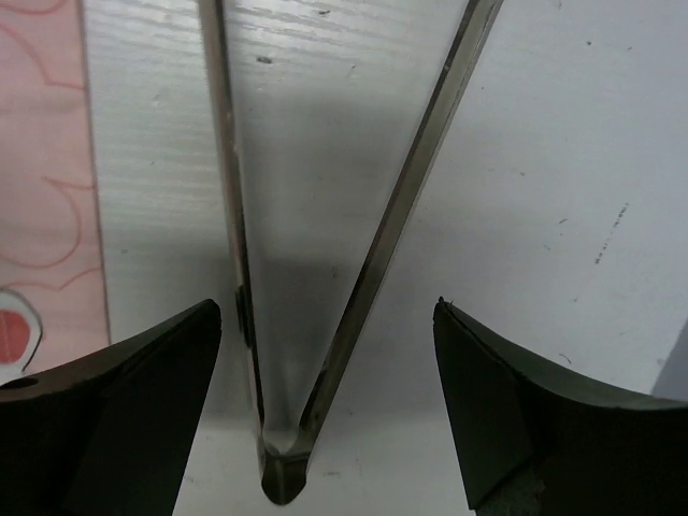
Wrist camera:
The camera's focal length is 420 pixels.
- How far into the scene is the point at (353, 344), counting from the camera? Use cm. A rough figure will do. Say it as you would aloud.
- Seventeen centimetres
- How far into the scene is the point at (208, 80), counting from the camera? Use cm. A rough figure will do. Say it as you would aloud.
- Twelve centimetres
- How far into the scene is the point at (372, 84), counting from the camera? Use cm. A rough figure will do. Say it as you would aloud.
- Thirteen centimetres
- How far into the scene is the point at (23, 483), counting from the camera? Use cm. A rough figure will do. Say it as you would aloud.
- Six centimetres
- How far into the scene is the point at (318, 344), counting from the camera? Use cm. A rough figure will do. Say it as you would aloud.
- Seventeen centimetres
